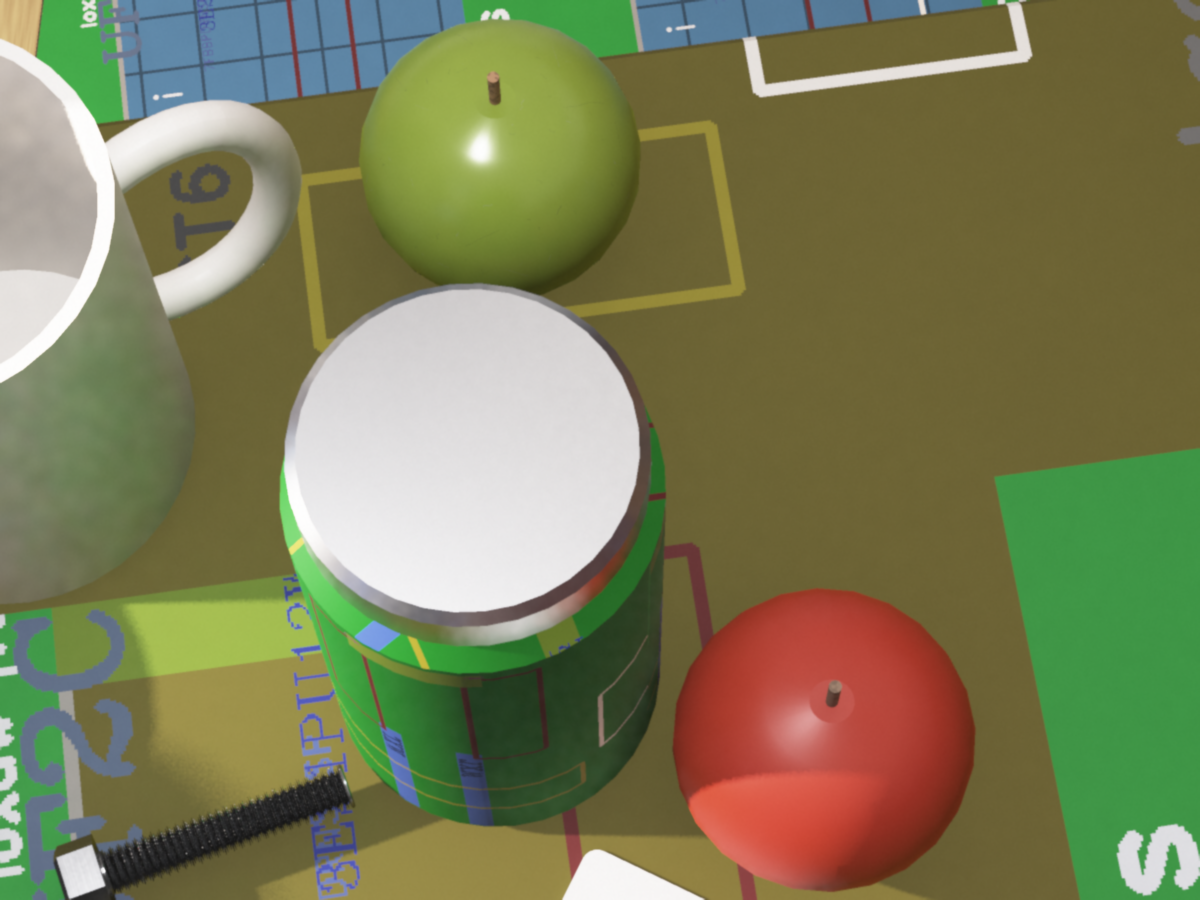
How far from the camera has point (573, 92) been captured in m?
0.633

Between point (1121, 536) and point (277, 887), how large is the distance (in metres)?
0.195

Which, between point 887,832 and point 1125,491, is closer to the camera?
point 887,832

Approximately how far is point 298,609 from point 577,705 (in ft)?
0.358

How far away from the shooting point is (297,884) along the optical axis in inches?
24.67

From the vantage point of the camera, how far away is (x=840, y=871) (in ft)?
1.934

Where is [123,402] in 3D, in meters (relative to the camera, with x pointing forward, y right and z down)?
(0.595, -0.094, -0.009)

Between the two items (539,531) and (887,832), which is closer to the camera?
(539,531)

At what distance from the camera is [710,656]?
59.9 cm

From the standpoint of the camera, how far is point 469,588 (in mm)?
505

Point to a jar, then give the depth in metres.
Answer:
[481, 549], 0.507 metres

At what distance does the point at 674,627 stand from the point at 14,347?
6.21 inches

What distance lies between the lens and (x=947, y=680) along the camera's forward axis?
1.948ft

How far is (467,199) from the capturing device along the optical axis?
0.627 m

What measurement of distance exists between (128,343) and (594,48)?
1115 mm

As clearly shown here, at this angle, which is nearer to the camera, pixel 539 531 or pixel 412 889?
pixel 539 531

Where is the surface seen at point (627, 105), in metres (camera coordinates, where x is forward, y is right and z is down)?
(0.647, 0.006, -0.074)

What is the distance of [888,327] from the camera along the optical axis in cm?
67.0
